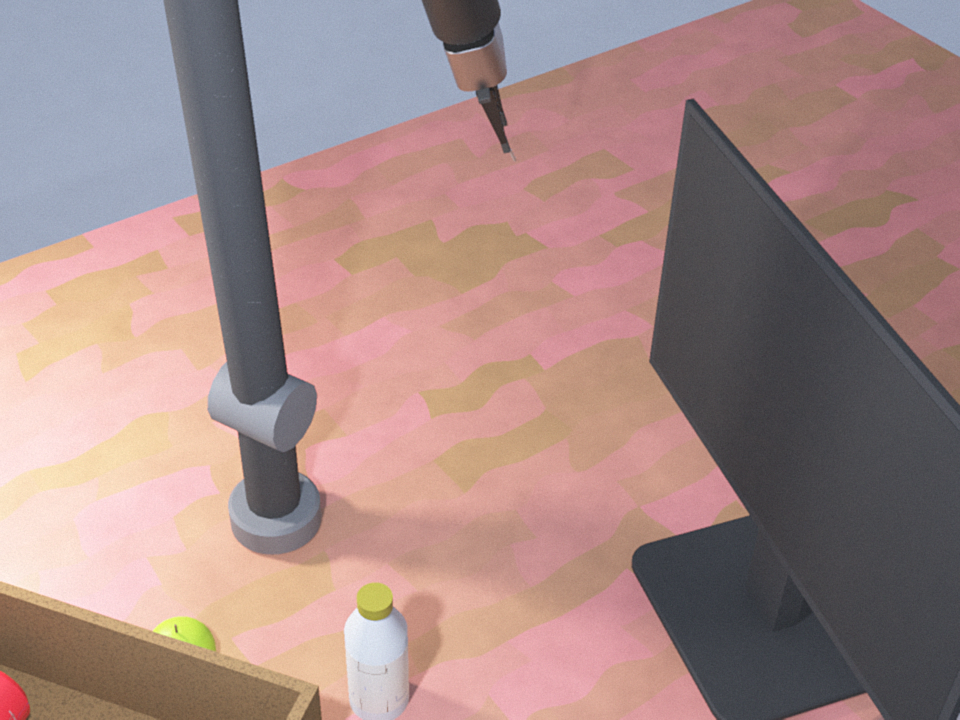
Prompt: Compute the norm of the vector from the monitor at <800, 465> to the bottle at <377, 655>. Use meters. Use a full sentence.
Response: A straight line from the monitor at <800, 465> to the bottle at <377, 655> would be 0.39 meters long.

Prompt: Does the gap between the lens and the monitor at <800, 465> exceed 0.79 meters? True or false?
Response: true

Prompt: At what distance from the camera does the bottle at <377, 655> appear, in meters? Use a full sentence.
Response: In this image, the depth of the bottle at <377, 655> is roughly 1.17 meters.

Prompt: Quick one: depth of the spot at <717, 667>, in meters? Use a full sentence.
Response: The photo places the spot at <717, 667> at a depth of 1.28 meters.

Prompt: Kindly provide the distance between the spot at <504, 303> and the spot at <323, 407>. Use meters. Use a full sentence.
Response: The spot at <323, 407> lies at a distance from the spot at <504, 303> of about 0.27 meters.

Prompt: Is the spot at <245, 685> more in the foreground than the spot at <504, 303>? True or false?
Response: true

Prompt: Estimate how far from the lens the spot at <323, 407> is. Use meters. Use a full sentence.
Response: The photo places the spot at <323, 407> at a depth of 1.53 meters.

